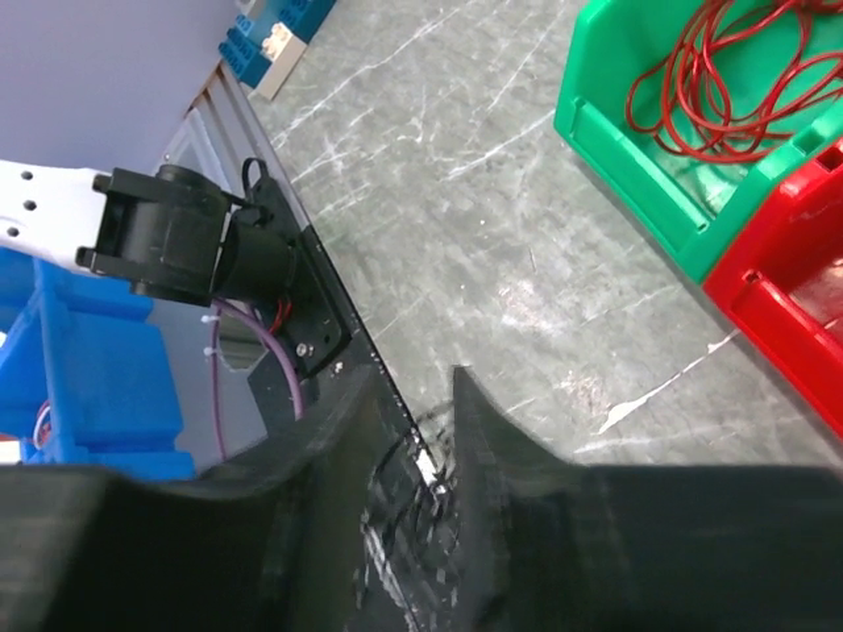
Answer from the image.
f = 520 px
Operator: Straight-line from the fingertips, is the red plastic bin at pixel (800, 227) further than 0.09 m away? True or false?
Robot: true
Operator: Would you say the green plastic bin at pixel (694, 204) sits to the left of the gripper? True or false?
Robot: false
